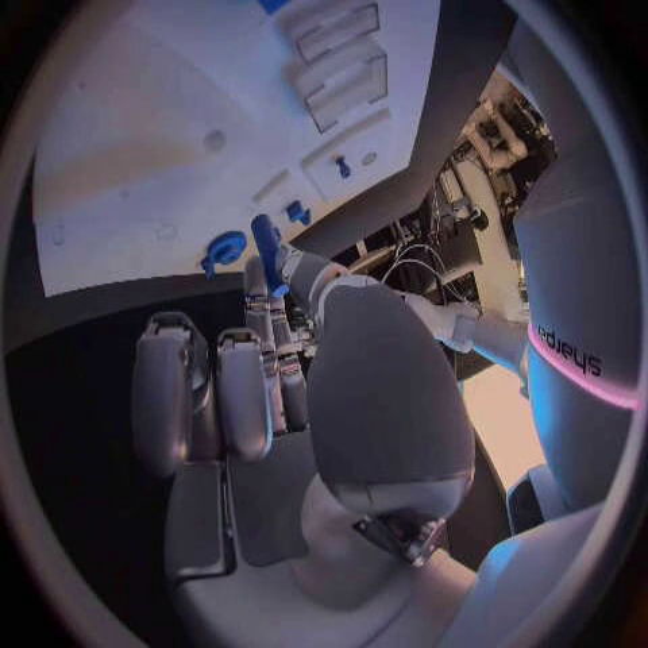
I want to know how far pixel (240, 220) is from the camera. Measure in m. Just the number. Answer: 0.214
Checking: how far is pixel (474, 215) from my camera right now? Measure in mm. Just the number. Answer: 1067
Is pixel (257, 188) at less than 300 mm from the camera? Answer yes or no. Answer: yes
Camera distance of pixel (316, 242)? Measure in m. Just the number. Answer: 0.462
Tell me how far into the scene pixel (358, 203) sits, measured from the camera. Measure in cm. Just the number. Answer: 35.0
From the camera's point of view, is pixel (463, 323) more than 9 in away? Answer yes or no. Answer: yes
